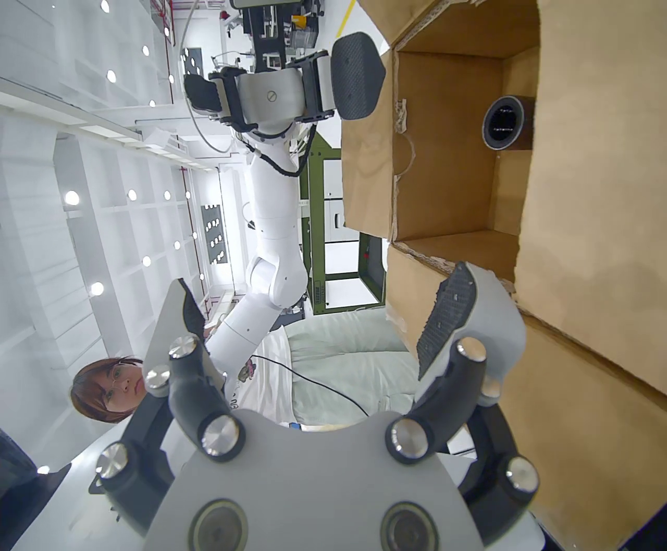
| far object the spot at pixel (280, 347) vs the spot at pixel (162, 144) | spot at pixel (162, 144) |
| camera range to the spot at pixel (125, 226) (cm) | 507 |
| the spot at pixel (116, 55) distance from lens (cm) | 437 |
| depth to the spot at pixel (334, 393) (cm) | 71 |
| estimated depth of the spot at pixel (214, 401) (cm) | 7 |
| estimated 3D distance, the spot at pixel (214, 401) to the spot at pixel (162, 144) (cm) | 701 |
